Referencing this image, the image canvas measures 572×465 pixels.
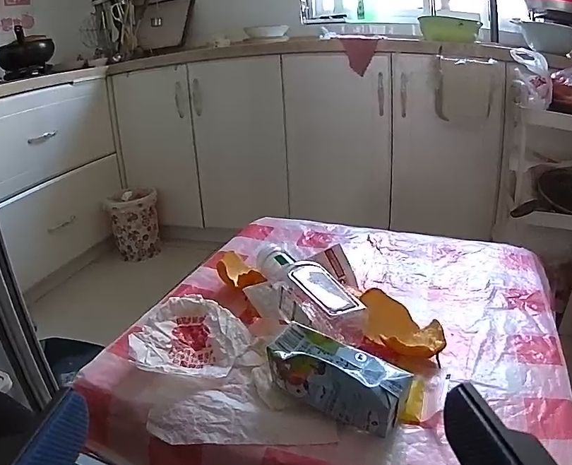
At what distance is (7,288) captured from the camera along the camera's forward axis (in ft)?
2.021

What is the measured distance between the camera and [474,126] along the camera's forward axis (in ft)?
4.136

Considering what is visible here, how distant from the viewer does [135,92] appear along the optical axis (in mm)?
1612

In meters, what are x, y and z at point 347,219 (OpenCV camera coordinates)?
(0.220, -0.048, 1.540)

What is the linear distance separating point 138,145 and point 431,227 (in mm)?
1181

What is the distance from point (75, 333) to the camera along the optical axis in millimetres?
1220

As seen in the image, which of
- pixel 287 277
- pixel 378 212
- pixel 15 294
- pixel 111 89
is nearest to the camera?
pixel 287 277

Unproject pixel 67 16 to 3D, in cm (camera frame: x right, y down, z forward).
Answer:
(-114.6, -119.1, 191.7)

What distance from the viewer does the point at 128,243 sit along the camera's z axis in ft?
5.418

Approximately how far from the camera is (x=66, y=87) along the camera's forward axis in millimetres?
1402

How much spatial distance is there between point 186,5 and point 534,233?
181.0cm

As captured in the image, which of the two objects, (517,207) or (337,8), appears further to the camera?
(337,8)

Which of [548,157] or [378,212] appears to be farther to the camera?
[378,212]

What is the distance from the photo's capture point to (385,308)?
1.540 ft

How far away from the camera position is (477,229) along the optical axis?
1.377 meters

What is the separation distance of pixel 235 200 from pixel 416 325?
1.271 metres

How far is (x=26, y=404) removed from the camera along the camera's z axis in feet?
2.228

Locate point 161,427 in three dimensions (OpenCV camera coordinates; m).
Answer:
(-0.110, 0.172, 0.347)

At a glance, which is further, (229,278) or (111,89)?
(111,89)

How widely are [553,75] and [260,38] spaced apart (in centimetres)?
114.8

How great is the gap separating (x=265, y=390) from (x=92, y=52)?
7.196ft

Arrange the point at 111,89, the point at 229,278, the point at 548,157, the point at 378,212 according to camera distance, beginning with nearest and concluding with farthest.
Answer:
the point at 229,278 < the point at 548,157 < the point at 378,212 < the point at 111,89

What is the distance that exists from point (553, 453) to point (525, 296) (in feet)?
0.920
